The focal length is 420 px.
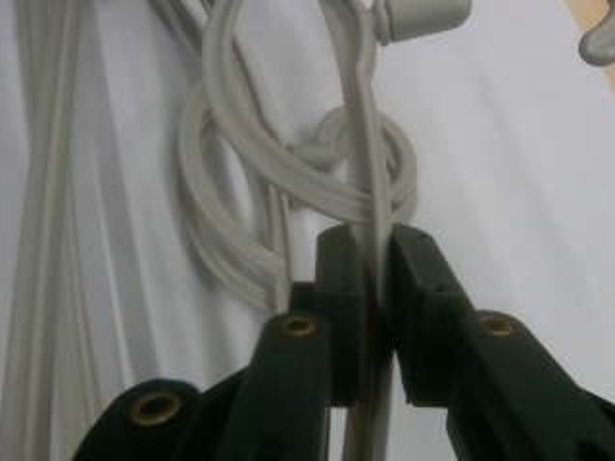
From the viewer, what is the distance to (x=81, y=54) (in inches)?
9.00

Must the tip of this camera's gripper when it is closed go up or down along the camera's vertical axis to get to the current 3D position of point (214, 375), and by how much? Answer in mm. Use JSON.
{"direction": "down", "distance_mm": 60}

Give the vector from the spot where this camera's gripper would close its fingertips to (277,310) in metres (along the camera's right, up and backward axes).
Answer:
(-0.029, -0.031, -0.087)

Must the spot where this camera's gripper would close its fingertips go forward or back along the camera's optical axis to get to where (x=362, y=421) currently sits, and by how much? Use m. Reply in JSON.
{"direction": "back", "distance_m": 0.022}

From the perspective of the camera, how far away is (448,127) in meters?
0.277

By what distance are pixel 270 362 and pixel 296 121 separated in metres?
0.206

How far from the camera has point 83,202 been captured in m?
0.205

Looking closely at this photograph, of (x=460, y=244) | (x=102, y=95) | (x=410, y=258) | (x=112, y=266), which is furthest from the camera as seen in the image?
(x=460, y=244)

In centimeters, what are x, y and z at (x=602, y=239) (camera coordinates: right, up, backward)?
(20.8, -0.6, -28.1)

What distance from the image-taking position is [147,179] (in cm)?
21.6

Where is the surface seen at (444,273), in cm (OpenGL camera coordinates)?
(2.6, -0.8, -7.9)

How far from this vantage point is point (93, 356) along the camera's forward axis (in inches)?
7.28

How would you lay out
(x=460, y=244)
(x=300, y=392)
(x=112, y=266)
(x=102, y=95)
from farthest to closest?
(x=460, y=244) → (x=102, y=95) → (x=112, y=266) → (x=300, y=392)

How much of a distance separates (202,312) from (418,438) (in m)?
0.125

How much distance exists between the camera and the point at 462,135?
278mm

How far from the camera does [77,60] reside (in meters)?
0.227

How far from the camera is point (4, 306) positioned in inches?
7.22

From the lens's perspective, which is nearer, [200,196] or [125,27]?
[200,196]

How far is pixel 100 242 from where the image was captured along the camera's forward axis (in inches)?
7.91

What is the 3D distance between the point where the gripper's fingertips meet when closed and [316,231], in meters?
0.118

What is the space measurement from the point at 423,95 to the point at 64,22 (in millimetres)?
215

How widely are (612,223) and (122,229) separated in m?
0.319

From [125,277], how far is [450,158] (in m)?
0.203

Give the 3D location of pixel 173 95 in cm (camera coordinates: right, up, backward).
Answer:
(-7.3, 7.5, -23.4)

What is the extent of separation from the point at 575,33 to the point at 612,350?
0.268 metres

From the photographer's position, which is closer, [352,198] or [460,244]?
[352,198]

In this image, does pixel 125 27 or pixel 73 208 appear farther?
pixel 125 27
